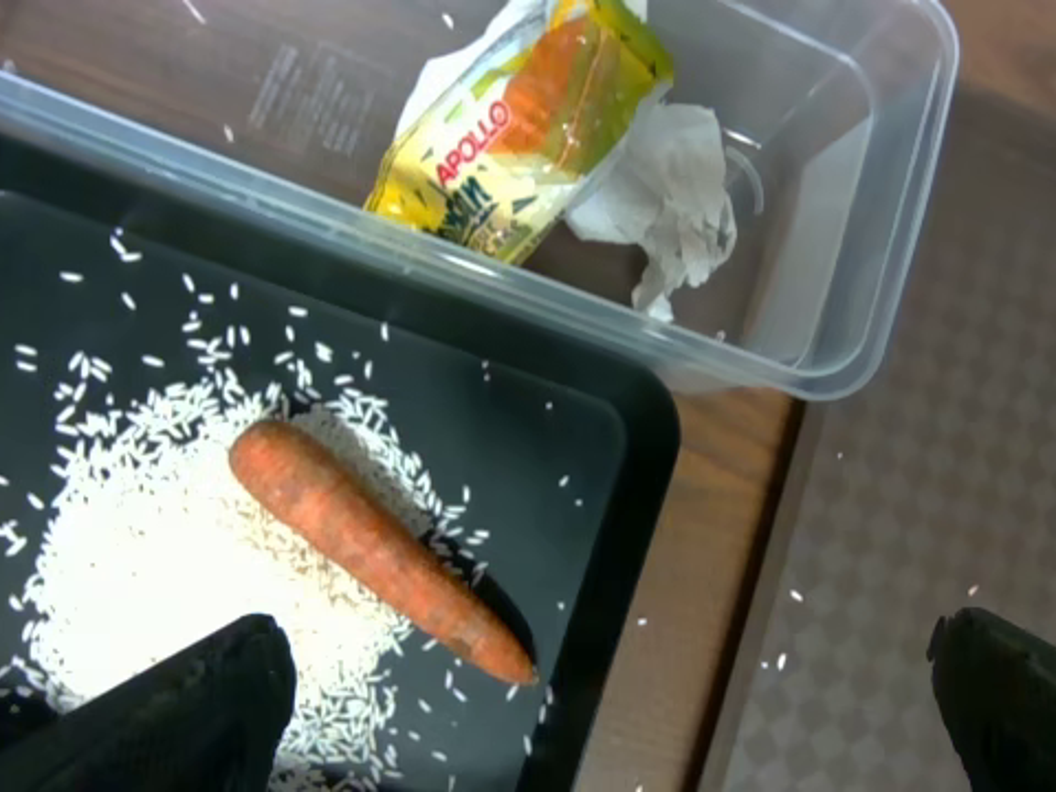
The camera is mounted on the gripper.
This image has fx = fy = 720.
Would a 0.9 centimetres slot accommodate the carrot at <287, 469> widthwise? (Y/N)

N

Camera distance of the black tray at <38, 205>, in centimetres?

approximately 24.7 centimetres

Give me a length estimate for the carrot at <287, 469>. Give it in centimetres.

approximately 12.0 centimetres

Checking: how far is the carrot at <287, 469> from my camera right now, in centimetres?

approximately 22.6 centimetres

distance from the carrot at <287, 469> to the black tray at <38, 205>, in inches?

approximately 5.3 inches

